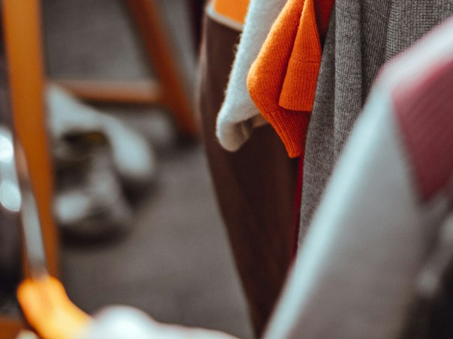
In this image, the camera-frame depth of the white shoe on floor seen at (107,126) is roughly 1.45 m.
